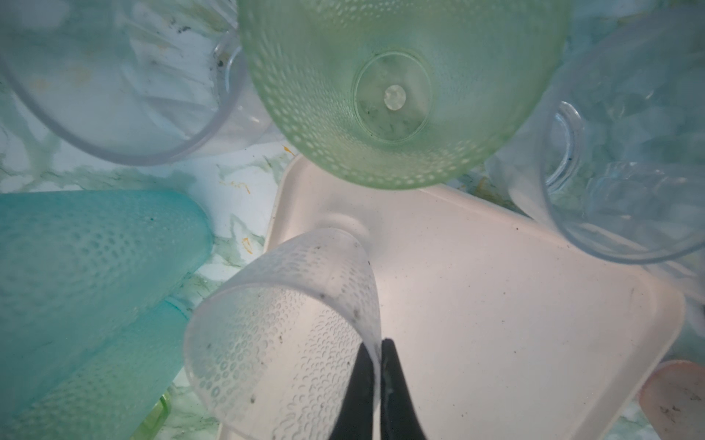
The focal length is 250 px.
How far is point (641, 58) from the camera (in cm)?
13.9
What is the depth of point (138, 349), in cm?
15.4
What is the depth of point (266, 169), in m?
0.17
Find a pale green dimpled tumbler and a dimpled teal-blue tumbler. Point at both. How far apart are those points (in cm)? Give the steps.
Pale green dimpled tumbler: pixel (397, 87), depth ≈ 15.0 cm
Dimpled teal-blue tumbler: pixel (99, 252), depth ≈ 10.4 cm
Offset in the image plane ≈ 15.7 cm
Depth offset = 15.0 − 10.4 = 4.6 cm
Straight-line distance = √(offset in the image plane² + depth offset²) = √(15.7² + 4.6²) = 16.4 cm
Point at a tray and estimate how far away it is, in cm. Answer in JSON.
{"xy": [532, 332], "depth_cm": 17.7}
